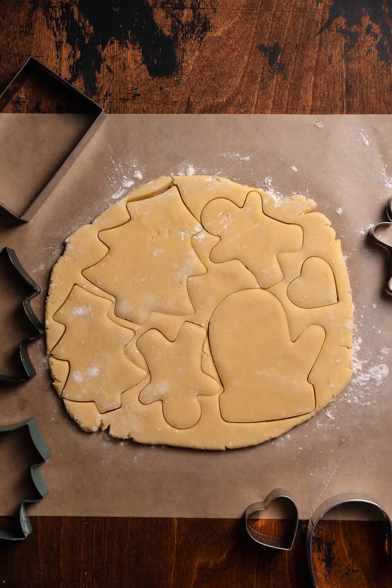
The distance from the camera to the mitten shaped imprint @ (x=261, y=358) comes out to 36 cm.
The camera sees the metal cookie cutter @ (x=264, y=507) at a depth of 35 cm.
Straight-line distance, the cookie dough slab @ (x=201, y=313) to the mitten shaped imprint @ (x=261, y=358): 6 cm.
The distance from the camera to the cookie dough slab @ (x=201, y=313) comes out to 36 cm.
